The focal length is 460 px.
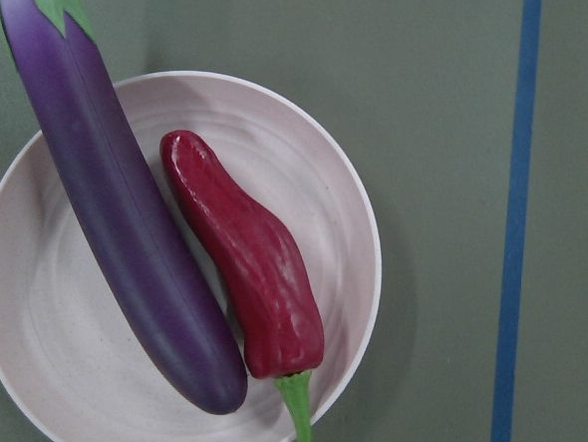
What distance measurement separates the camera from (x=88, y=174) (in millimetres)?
204

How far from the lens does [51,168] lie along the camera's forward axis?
24.5 cm

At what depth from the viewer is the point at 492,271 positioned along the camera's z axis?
24.6cm

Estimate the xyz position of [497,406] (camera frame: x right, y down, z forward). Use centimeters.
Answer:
(10.5, 9.5, 23.7)

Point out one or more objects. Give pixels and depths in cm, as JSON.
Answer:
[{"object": "pink plate", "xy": [366, 236], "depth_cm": 22.6}, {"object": "eggplant", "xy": [127, 248], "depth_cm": 20.6}, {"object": "chili", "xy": [250, 267], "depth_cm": 21.3}]

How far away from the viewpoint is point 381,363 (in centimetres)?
24.2

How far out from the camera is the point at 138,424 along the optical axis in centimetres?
23.3

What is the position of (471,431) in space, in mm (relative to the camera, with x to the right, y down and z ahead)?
(91, 108, 236)

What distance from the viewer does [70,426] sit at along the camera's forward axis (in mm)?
222

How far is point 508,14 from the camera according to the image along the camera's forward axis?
0.870ft

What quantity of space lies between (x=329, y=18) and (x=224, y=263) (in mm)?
157

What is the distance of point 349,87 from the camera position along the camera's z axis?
0.263 metres

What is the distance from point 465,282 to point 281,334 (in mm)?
106

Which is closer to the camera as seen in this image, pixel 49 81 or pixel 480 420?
pixel 49 81

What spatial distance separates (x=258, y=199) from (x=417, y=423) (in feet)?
0.469

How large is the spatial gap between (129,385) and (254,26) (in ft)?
0.694
